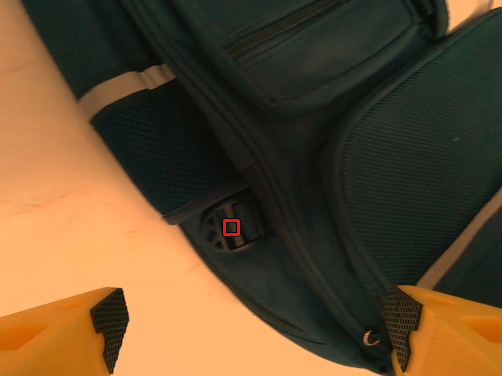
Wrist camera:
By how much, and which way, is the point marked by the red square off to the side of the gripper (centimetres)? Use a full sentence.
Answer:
The off-center distance of the point marked by the red square from the gripper centerline is 1.3 centimetres left.
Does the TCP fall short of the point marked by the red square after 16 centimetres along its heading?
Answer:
Nope.
